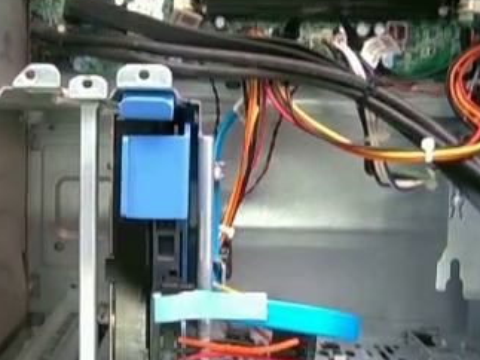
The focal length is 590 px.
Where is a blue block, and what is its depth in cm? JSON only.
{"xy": [155, 161], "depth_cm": 18.5}
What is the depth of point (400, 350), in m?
0.322
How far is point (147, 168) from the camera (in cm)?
18.5
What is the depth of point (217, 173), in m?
0.262
